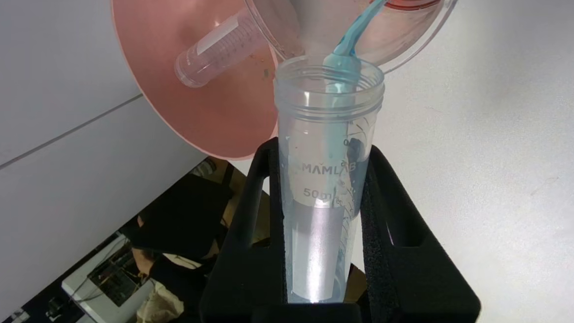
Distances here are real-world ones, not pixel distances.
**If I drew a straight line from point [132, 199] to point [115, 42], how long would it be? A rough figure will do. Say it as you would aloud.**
Three hundred seventy-eight millimetres

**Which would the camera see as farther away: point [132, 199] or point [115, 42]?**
Point [132, 199]

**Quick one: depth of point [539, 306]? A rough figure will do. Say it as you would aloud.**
Two hundred sixty-four millimetres

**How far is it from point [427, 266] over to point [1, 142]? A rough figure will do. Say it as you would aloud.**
Three hundred seventy-one millimetres

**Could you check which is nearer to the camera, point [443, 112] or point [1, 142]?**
Point [443, 112]

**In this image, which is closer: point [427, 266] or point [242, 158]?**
Point [427, 266]

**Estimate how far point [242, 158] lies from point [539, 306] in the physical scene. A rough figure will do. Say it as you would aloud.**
Two hundred seventy-eight millimetres

